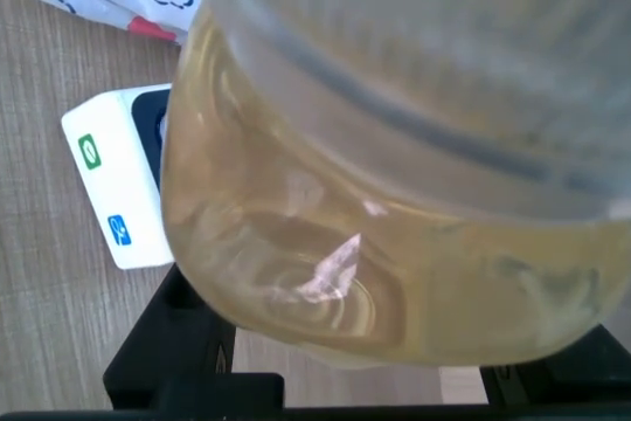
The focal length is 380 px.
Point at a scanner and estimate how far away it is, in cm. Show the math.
Location: (111, 187)
Edges: (115, 90), (117, 266)
Size in pixels = sqrt((117 - 115)^2 + (266 - 90)^2) = 176 px
True size: about 9.8 cm
Distance from the camera = focal length * true size / size in pixels = 380 * 9.8 / 176 = 21.2 cm
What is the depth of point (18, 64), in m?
0.20
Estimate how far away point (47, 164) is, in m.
0.21
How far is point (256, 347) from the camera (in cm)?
29.9
